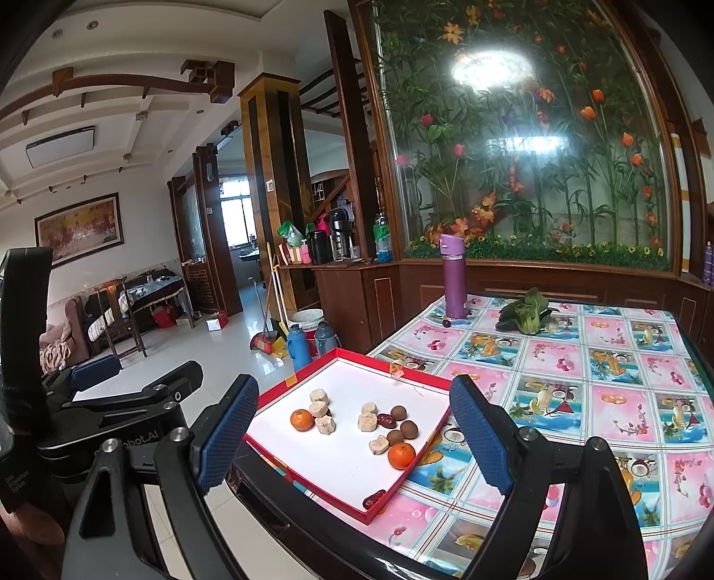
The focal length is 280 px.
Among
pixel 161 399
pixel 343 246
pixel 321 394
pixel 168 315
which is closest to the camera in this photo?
pixel 161 399

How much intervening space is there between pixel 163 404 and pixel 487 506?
0.308m

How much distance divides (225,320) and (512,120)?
11.819 feet

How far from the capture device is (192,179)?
11.488ft

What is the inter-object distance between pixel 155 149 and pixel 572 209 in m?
5.160

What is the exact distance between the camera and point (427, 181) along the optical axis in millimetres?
1496

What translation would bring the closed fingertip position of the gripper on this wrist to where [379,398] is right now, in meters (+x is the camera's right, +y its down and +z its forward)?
(0.040, 0.120, 0.296)

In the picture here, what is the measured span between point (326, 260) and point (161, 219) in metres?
3.966

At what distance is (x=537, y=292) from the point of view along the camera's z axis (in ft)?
1.796

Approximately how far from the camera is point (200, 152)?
2930 millimetres

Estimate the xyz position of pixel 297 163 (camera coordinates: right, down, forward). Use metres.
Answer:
(-0.499, -1.225, 2.183)

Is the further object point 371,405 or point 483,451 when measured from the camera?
point 371,405

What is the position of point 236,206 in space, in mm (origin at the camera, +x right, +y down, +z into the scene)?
(-2397, -1949, 5041)

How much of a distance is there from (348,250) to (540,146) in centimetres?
148.7

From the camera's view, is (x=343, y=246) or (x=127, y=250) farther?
(x=127, y=250)

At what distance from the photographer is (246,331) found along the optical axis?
9.672 ft

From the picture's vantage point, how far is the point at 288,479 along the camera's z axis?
11.35 inches

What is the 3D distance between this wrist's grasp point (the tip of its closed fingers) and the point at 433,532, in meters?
0.219

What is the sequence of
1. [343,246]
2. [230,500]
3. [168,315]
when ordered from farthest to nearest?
1. [168,315]
2. [343,246]
3. [230,500]

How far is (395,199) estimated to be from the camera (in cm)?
161.1

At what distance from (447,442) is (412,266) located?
140.3 centimetres

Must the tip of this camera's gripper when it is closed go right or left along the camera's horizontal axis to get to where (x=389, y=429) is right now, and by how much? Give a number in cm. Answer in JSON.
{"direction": "right", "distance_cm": 4.9}

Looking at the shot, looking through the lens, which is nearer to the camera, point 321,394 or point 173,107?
point 321,394

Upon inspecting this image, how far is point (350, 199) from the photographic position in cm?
189.9

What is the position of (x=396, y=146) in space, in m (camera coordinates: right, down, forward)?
(0.269, -0.979, 1.523)

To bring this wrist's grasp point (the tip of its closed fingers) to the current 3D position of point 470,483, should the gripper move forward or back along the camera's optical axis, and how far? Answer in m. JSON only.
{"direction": "forward", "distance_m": 0.116}

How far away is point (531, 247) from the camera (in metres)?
1.256
